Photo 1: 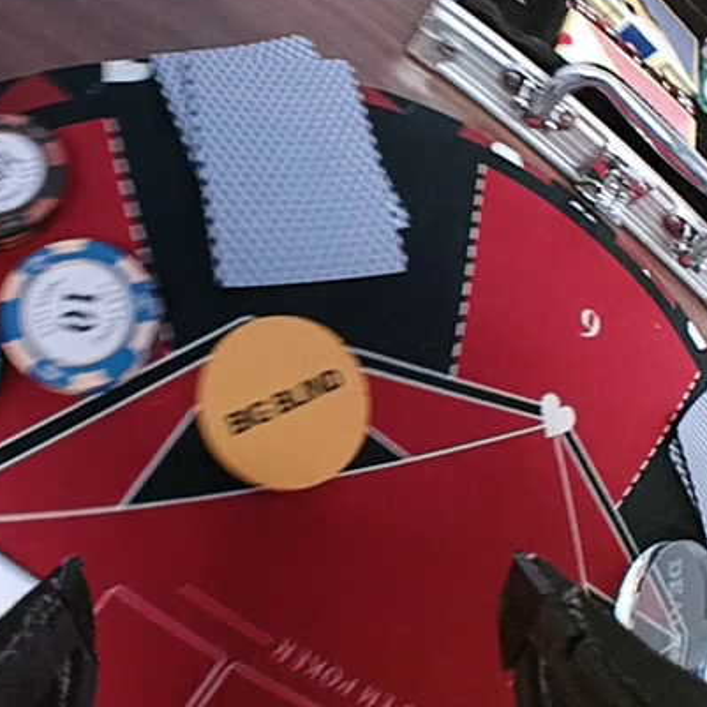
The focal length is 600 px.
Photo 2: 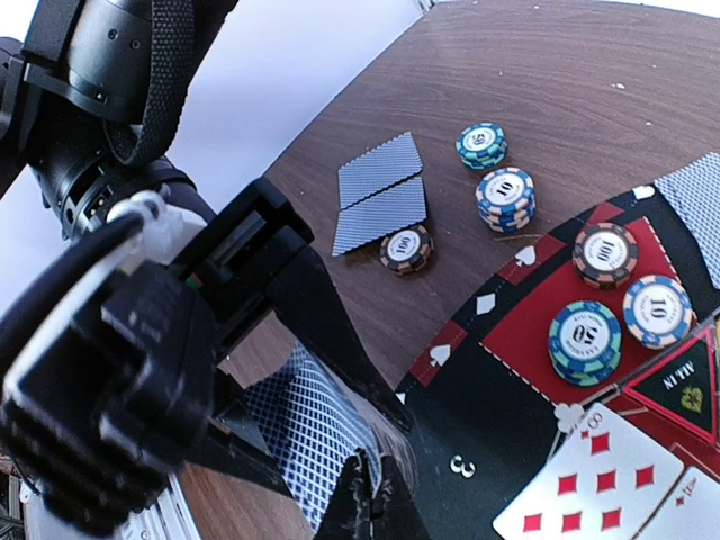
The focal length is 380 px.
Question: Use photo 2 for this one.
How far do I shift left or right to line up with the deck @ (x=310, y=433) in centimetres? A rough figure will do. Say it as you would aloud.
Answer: Left two centimetres.

